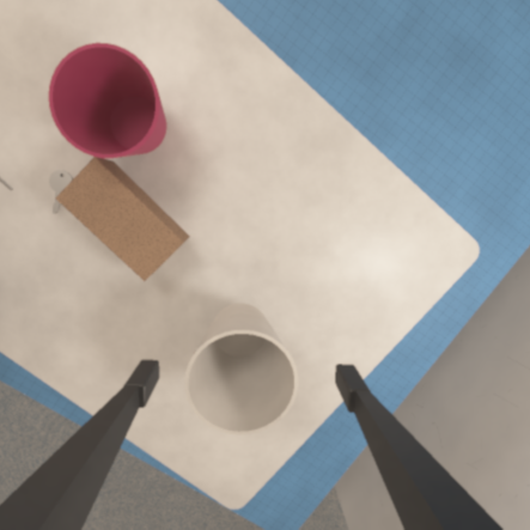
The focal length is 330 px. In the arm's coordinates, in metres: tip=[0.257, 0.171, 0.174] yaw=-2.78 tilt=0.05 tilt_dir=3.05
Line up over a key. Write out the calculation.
Key: pixel (59, 184)
Where the gripper would land: (240, 259)
Gap right in the picture: about -0.182 m
Gap up in the picture: about 0.074 m
Picture right, in the arm's axes = (cos(yaw), sin(yaw)) = (cos(-2.78), sin(-2.78)) = (-0.935, -0.354)
Picture up, in the arm's axes = (-sin(yaw), cos(yaw)) = (0.354, -0.935)
Move = gap right * picture right + gap up * picture up = -0.182 * (-0.935, -0.354) + 0.074 * (0.354, -0.935) = (0.196, -0.005) m
Target = tip + move = (0.257, 0.171) + (0.196, -0.005) = (0.453, 0.166) m
Length of the move = sqrt(0.196^2 + (-0.005)^2) = 0.196 m
Lined up before moving (within 0.02 m)? 0.196 >= 0.02, so no
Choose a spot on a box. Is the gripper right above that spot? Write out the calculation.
Box: pixel (122, 217)
Where the gripper would land: (240, 259)
Gap right in the picture: about -0.106 m
Gap up in the picture: about 0.047 m
Picture right, in the arm's axes = (cos(yaw), sin(yaw)) = (cos(-2.78), sin(-2.78)) = (-0.935, -0.354)
Picture up, in the arm's axes = (-sin(yaw), cos(yaw)) = (0.354, -0.935)
Move = gap right * picture right + gap up * picture up = -0.106 * (-0.935, -0.354) + 0.047 * (0.354, -0.935) = (0.116, -0.006) m
Target = tip + move = (0.257, 0.171) + (0.116, -0.006) = (0.373, 0.165) m
Length of the move = sqrt(0.116^2 + (-0.006)^2) = 0.116 m
Lined up (within 0.02 m)? 0.116 >= 0.02, so no
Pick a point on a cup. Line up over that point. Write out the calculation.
Cup: pixel (107, 102)
Where the gripper would land: (240, 259)
Gap right in the picture: about -0.126 m
Gap up in the picture: about 0.150 m
Picture right, in the arm's axes = (cos(yaw), sin(yaw)) = (cos(-2.78), sin(-2.78)) = (-0.935, -0.354)
Picture up, in the arm's axes = (-sin(yaw), cos(yaw)) = (0.354, -0.935)
Move = gap right * picture right + gap up * picture up = -0.126 * (-0.935, -0.354) + 0.150 * (0.354, -0.935) = (0.171, -0.096) m
Target = tip + move = (0.257, 0.171) + (0.171, -0.096) = (0.428, 0.075) m
Length of the move = sqrt(0.171^2 + (-0.096)^2) = 0.196 m
Lined up before moving (within 0.02 m)? 0.196 >= 0.02, so no
